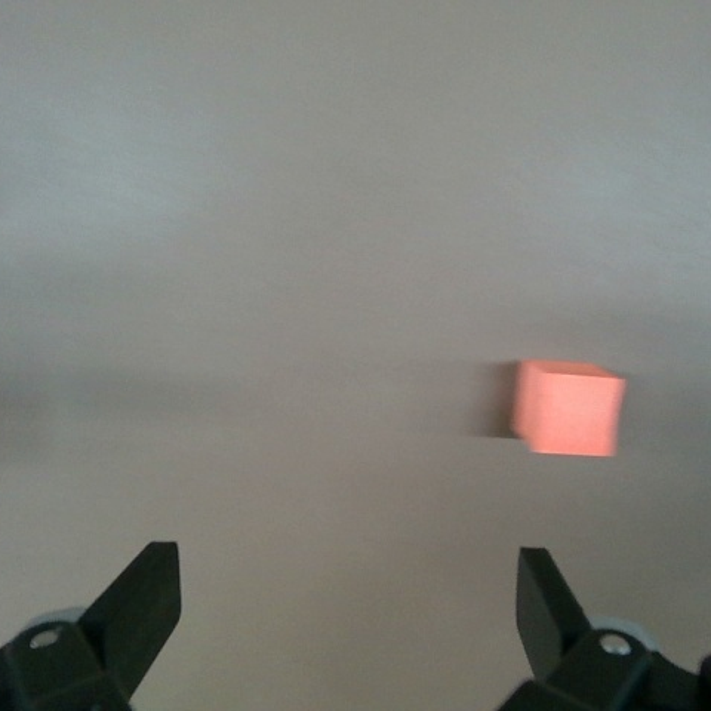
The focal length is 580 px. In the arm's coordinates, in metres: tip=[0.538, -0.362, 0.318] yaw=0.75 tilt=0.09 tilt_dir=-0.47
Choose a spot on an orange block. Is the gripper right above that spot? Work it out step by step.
Orange block: at (566, 414)
Where the gripper would land: (361, 368)
Offset right in the picture ≈ 0.159 m
Offset up in the picture ≈ -0.029 m
Picture right, in the arm's axes = (cos(yaw), sin(yaw)) = (cos(0.75), sin(0.75)) = (0.732, 0.682)
Picture up, in the arm's axes = (-sin(yaw), cos(yaw)) = (-0.682, 0.732)
Move = offset right × picture right + offset up × picture up = 0.159 × (0.732, 0.682) + (-0.029) × (-0.682, 0.732) = (0.136, 0.087) m
Target = tip + move = (0.538, -0.362) + (0.136, 0.087) = (0.674, -0.275) m
Length of the move = √(0.136² + 0.087²) = 0.161 m
Lined up (within 0.02 m)? 0.161 ≥ 0.02, so no
